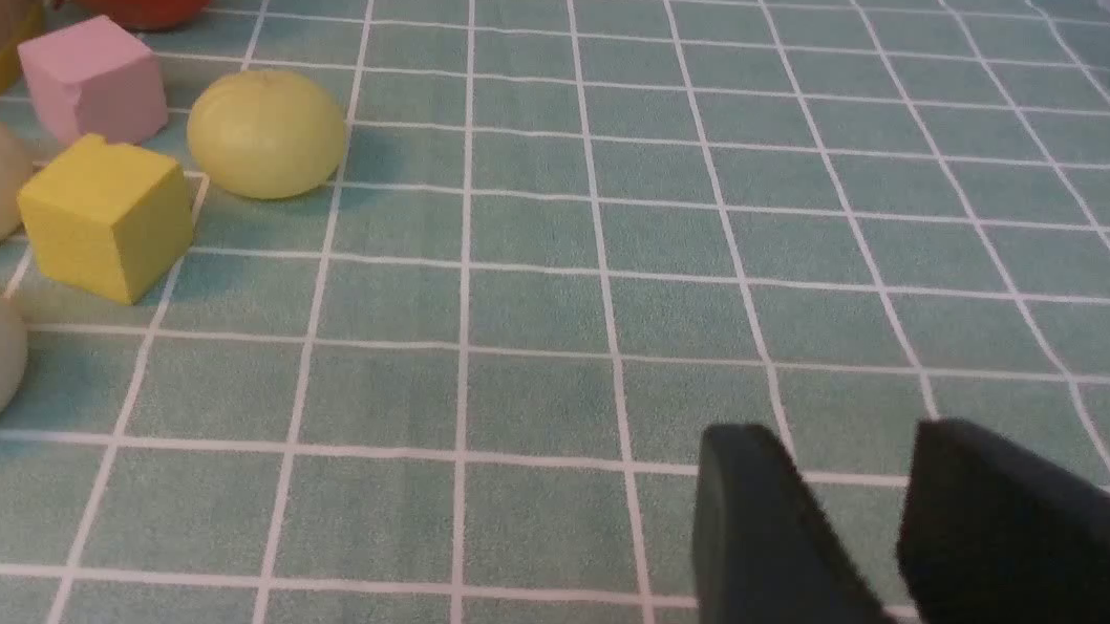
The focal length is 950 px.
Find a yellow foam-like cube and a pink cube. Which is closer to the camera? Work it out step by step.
Yellow foam-like cube: at (105, 203), depth ≈ 28.5 cm
Pink cube: at (91, 67), depth ≈ 33.7 cm
Depths: 28.5 < 33.7
Closer to the camera: yellow foam-like cube
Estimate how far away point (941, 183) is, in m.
0.38
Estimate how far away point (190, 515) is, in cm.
25.1
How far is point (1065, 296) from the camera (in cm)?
33.3
